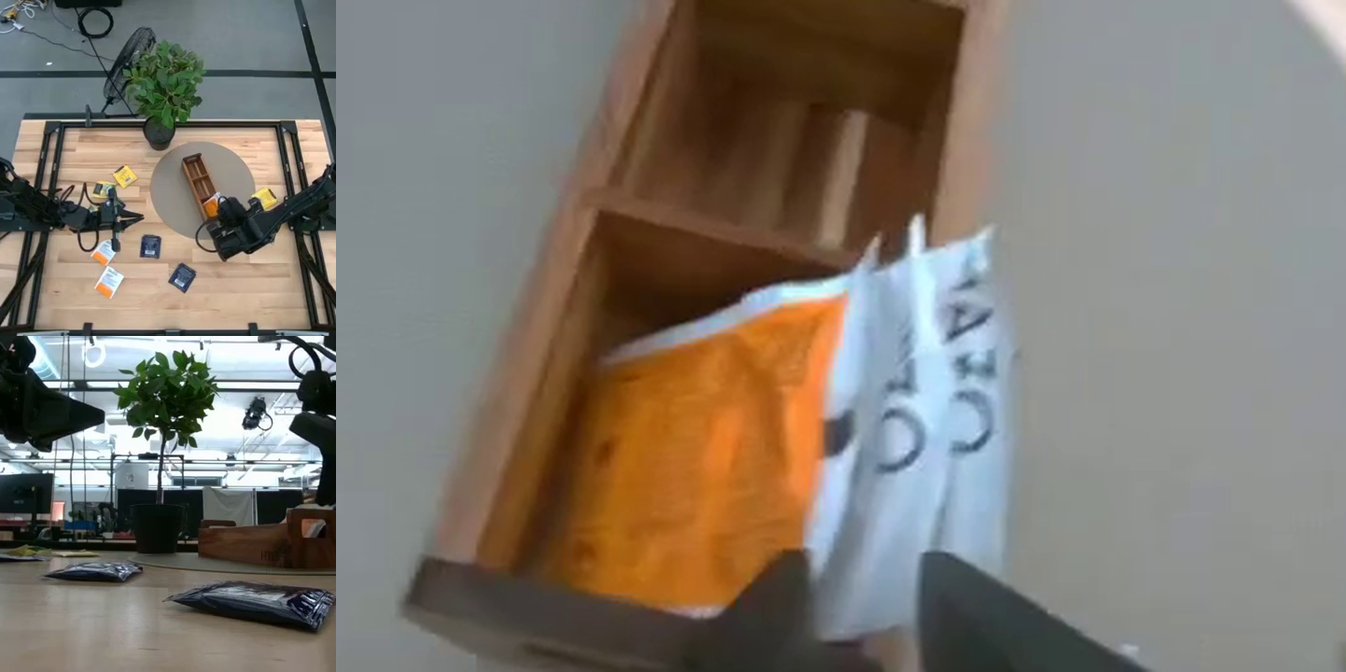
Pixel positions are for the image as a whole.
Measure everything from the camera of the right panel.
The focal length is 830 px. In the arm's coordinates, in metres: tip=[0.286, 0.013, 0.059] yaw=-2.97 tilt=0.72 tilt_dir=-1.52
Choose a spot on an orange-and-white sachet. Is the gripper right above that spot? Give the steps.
Orange-and-white sachet: pixel (689, 454)
Going straight down, the gripper lands at: (863, 595)
Offset right in the image ≈ -0.026 m
Offset up in the image ≈ 0.026 m
Image right, in the arm's axes = (cos(yaw), sin(yaw)) = (cos(-2.97), sin(-2.97)) = (-0.985, -0.171)
Image up, in the arm's axes = (-sin(yaw), cos(yaw)) = (0.171, -0.985)
Move = offset right × image right + offset up × image up = -0.026 × (-0.985, -0.171) + 0.026 × (0.171, -0.985) = (0.030, -0.021) m
Target = tip + move = (0.286, 0.013) + (0.030, -0.021) = (0.316, -0.008) m
Distance to move = √(0.030² + (-0.021)²) = 0.037 m
Lined up (within 0.02 m)? 0.037 ≥ 0.02, so no
